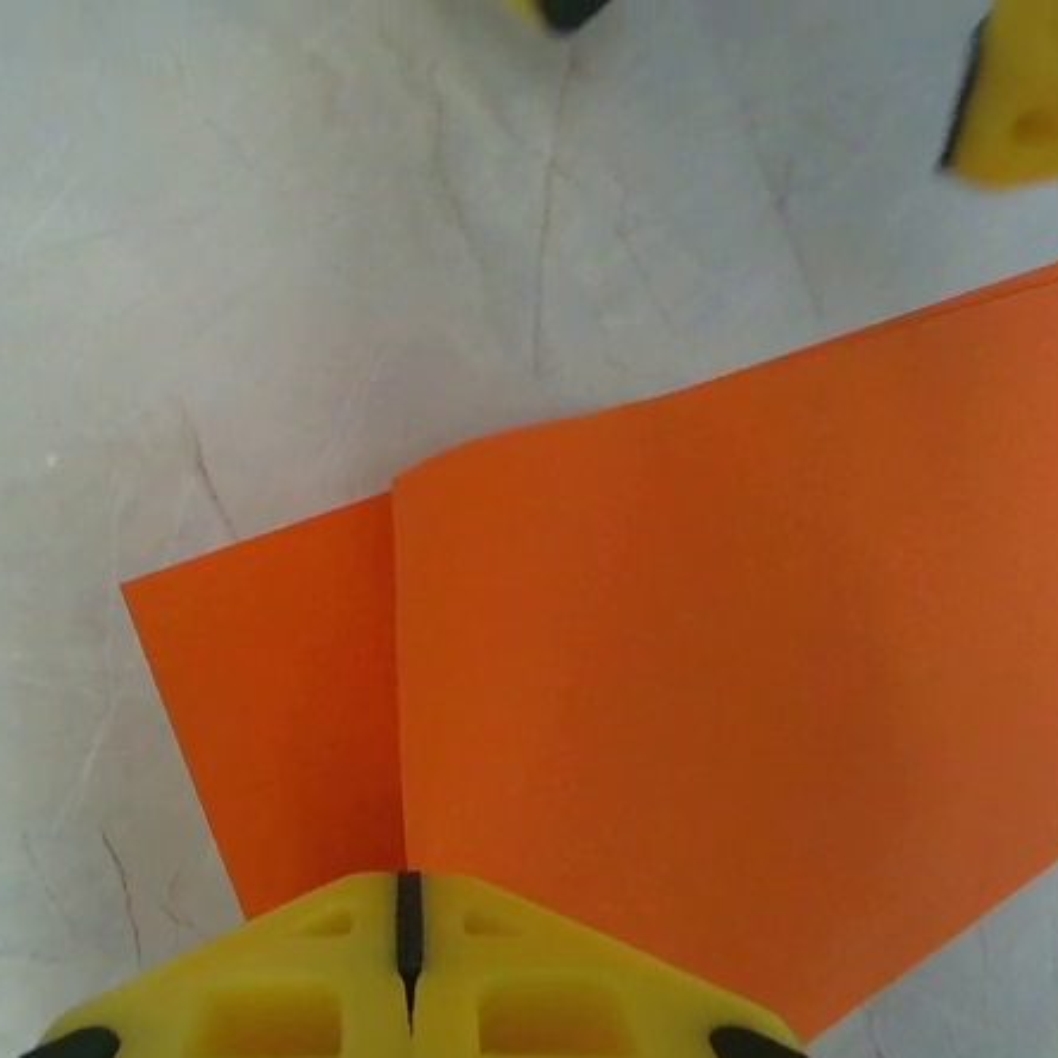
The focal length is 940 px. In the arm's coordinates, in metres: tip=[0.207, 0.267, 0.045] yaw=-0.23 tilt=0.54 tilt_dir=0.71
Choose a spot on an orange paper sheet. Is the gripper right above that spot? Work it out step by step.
Orange paper sheet: pixel (780, 654)
Spot straight below the gripper: (319, 826)
Offset right in the picture ≈ 0.074 m
Offset up in the picture ≈ 0.020 m
Picture right, in the arm's axes = (cos(yaw), sin(yaw)) = (cos(-0.23), sin(-0.23)) = (0.974, -0.228)
Picture up, in the arm's axes = (-sin(yaw), cos(yaw)) = (0.228, 0.974)
Move = offset right × picture right + offset up × picture up = 0.074 × (0.974, -0.228) + 0.020 × (0.228, 0.974) = (0.077, 0.003) m
Goal = tip + move = (0.207, 0.267) + (0.077, 0.003) = (0.284, 0.270) m
Length of the move = √(0.077² + 0.003²) = 0.077 m
Lined up (within 0.02 m)? 0.077 ≥ 0.02, so no
